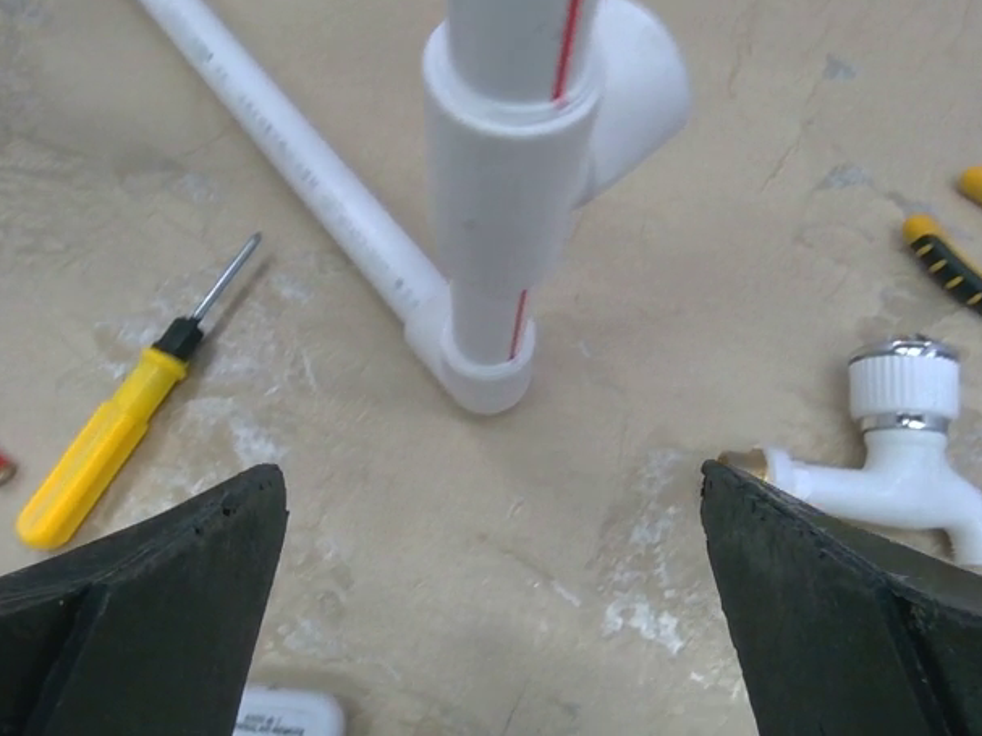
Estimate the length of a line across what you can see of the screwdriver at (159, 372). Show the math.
Physical size ≈ 14.8 cm
Edges: (29, 546), (260, 238)
Apparent size = √((260 − 29)² + (546 − 238)²) = 385 px
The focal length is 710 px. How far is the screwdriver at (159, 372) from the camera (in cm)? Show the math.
Distance from the camera = focal length × physical size ÷ apparent size = 710 × 14.8 ÷ 385 = 27.3 cm
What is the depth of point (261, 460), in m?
0.275
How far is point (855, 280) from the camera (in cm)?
31.5
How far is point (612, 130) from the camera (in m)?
0.146
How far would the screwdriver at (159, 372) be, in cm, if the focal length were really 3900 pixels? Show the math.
Distance from the camera = focal length × physical size ÷ apparent size = 3900 × 14.8 ÷ 385 = 149.9 cm
